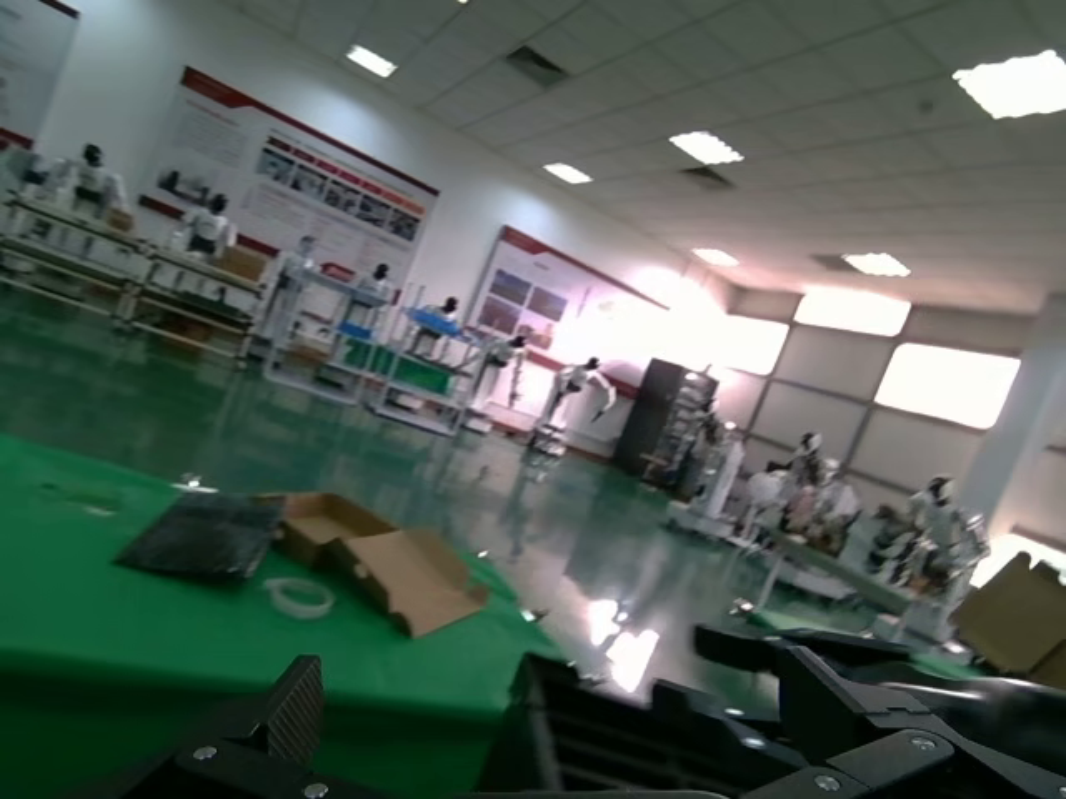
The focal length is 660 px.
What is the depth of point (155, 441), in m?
3.796
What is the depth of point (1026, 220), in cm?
550.7
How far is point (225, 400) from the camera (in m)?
5.235
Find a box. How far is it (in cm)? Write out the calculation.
Location: (417, 578)
Endpoints: (288, 496), (469, 615)
Apparent size = √((469 - 288)² + (615 - 496)²) = 217 px
Actual size ≈ 40.8 cm
Depth = focal length · actual size / apparent size = 660 · 40.8 / 217 = 124.1 cm
